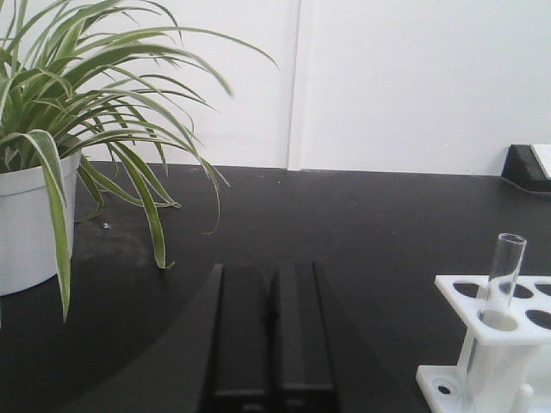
Q: Say the depth of pixel <319, 345>. Answer in inches. Tell me briefly.
A: The estimated depth of pixel <319, 345> from the camera is 3.2 inches.
Q: Can you tell me whether pixel <95, 352> or pixel <202, 341> is closer to the camera? Tell me briefly.
A: From the camera's viewpoint, the closer of pixel <95, 352> and pixel <202, 341> is pixel <202, 341>.
Q: Does the camera see pixel <46, 352> from a shorter distance than pixel <192, 126>?
A: yes
Q: Ranking pixel <533, 58> and pixel <65, 281> by distance from the camera, which comes out farther? Tell me briefly.
A: From the camera's viewpoint, the farther of pixel <533, 58> and pixel <65, 281> is pixel <533, 58>.
Q: What distance separates pixel <202, 341> from pixel <319, 345> (inches)? Tell me briefly.
A: Straight-line distance, pixel <202, 341> to pixel <319, 345>: 0.9 inches.
Q: I'm wondering how far pixel <65, 281> is from pixel <533, 58>. Answer in inches. Tell me briefly.
A: Pixel <533, 58> and pixel <65, 281> are 34.5 inches apart.
